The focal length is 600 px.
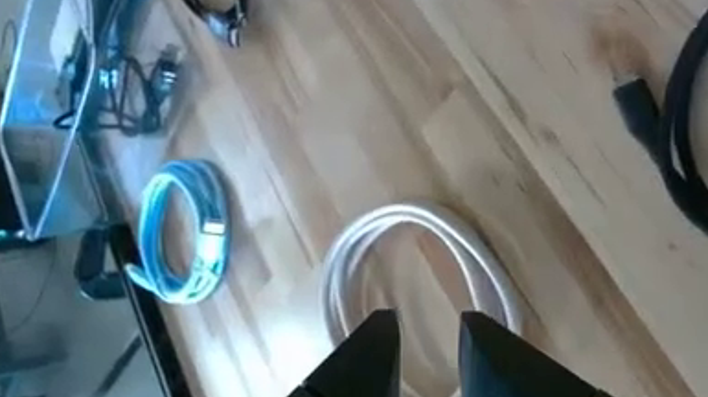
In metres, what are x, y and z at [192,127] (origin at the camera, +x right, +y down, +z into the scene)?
(-0.147, -0.063, 0.557)

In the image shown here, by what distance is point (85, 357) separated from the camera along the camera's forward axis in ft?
10.331

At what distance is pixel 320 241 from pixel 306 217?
24 millimetres

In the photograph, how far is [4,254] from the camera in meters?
3.603

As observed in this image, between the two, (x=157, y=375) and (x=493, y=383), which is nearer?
(x=493, y=383)

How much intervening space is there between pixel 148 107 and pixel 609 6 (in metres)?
0.453

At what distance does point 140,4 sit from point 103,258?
0.268 meters

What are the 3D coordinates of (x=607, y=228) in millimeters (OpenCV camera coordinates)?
(119, 14, 274)

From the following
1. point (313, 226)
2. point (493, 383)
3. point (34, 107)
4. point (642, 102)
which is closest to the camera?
point (493, 383)

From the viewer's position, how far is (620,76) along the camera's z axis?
0.271 metres

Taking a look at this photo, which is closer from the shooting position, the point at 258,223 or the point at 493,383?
the point at 493,383

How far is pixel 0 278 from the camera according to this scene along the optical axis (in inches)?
139.81

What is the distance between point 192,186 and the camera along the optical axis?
52.7cm

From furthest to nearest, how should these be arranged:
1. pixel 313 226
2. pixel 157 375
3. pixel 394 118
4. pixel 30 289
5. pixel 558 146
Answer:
pixel 30 289
pixel 157 375
pixel 313 226
pixel 394 118
pixel 558 146

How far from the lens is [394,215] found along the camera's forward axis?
339mm

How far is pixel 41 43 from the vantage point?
61.4 cm

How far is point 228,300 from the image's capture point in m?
0.517

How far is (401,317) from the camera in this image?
14.47 inches

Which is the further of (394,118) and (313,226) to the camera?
(313,226)

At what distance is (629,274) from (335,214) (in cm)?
20.4

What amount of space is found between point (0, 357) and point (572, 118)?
3809 mm

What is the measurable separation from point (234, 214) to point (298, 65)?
141 mm

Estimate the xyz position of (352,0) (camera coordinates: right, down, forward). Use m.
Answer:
(-0.001, -0.128, 0.401)
